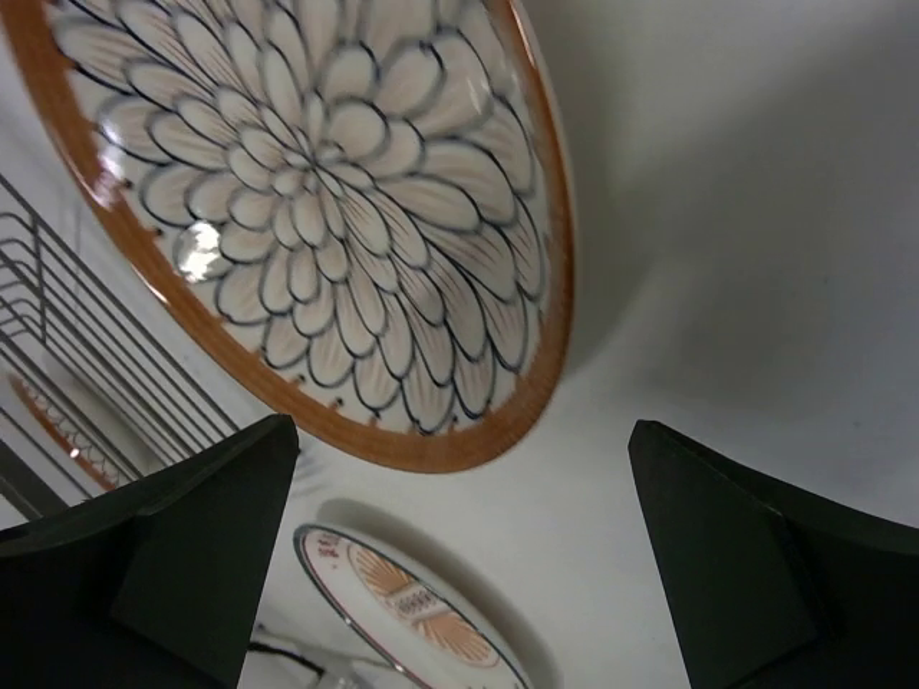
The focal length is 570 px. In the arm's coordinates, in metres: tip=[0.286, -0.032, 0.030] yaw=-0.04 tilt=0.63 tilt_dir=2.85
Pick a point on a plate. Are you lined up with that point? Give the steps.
Plate: at (326, 178)
Going straight down, the gripper lands at: (497, 392)
Gap right in the picture: about -0.081 m
Gap up in the picture: about 0.036 m
Picture right, in the arm's axes = (cos(yaw), sin(yaw)) = (cos(-0.04), sin(-0.04)) = (0.999, -0.040)
Picture up, in the arm's axes = (-sin(yaw), cos(yaw)) = (0.040, 0.999)
Move = gap right * picture right + gap up * picture up = -0.081 * (0.999, -0.040) + 0.036 * (0.040, 0.999) = (-0.079, 0.039) m
Target = tip + move = (0.286, -0.032) + (-0.079, 0.039) = (0.207, 0.007) m
Distance to move = sqrt((-0.079)^2 + 0.039^2) = 0.088 m
Lined up (within 0.02 m)? 0.088 >= 0.02, so no
